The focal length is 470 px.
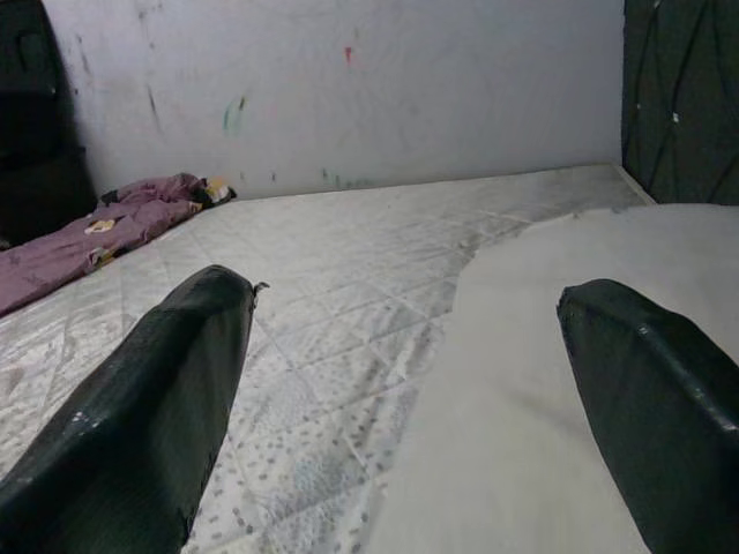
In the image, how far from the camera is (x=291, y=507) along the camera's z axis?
0.384 metres

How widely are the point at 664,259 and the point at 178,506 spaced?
0.353m

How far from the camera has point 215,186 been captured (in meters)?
1.562

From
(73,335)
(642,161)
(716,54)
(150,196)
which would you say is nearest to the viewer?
(716,54)

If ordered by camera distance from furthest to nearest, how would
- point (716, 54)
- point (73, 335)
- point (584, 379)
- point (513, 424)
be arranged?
1. point (73, 335)
2. point (716, 54)
3. point (513, 424)
4. point (584, 379)

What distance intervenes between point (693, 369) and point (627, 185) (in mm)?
1078

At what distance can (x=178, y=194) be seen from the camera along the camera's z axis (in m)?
1.499

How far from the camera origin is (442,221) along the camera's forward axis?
3.323 feet

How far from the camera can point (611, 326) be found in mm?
82

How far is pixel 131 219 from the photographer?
1.400m

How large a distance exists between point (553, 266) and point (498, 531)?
213 mm

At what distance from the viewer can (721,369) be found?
0.210 feet

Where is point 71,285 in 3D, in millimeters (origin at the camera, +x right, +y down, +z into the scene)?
(-674, 30, 1053)

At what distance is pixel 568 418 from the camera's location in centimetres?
21.6

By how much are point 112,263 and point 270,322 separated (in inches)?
26.68

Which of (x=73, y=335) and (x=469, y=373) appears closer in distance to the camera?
(x=469, y=373)

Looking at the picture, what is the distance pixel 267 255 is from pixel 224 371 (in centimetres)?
93.0

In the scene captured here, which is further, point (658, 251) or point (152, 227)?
point (152, 227)

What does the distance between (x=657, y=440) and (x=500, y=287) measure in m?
0.272

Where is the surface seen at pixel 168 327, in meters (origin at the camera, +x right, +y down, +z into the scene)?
(-0.030, 0.008, 0.069)

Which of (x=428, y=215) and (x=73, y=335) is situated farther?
(x=428, y=215)

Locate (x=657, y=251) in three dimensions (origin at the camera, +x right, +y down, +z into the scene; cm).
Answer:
(20.9, -1.6, 34.1)

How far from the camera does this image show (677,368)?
2.61 inches
